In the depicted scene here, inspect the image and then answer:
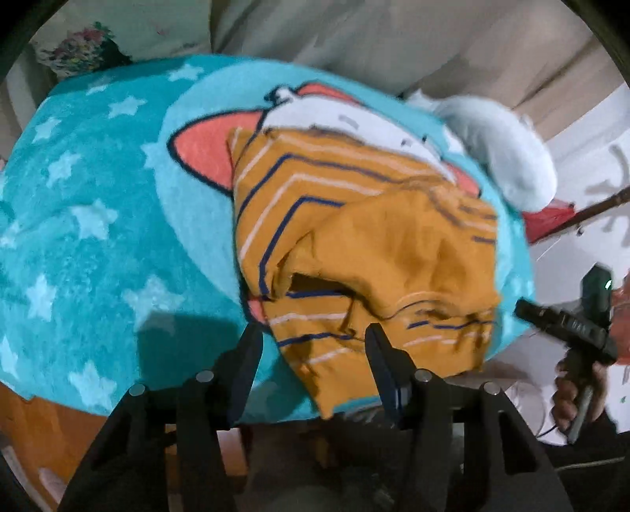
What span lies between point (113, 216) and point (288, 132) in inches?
7.71

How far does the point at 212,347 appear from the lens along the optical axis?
7.24 inches

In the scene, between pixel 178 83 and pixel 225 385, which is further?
pixel 178 83

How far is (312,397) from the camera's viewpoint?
186mm

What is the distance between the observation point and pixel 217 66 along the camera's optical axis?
0.823 feet

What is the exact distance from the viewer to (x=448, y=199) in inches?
10.09

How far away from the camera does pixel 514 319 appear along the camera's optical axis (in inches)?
14.30

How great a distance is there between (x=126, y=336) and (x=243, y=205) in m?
0.16

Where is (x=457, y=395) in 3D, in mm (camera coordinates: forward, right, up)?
(65, 51, -46)

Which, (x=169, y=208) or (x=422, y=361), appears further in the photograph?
(x=422, y=361)

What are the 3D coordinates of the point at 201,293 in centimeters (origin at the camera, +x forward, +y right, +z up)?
(19.1, -9.7, -2.5)

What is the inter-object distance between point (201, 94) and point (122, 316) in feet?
0.91

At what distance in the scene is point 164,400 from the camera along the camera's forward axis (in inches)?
2.51

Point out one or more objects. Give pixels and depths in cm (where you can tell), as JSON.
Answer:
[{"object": "shirt", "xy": [366, 252], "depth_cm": 20.5}, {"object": "teal blanket", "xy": [102, 204]}, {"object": "pale folded cloth", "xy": [507, 150]}]

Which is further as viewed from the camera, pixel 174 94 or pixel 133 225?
pixel 174 94

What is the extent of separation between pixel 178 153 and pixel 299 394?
272 millimetres

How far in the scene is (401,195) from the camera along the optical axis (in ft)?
0.74

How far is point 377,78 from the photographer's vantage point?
1.232 ft
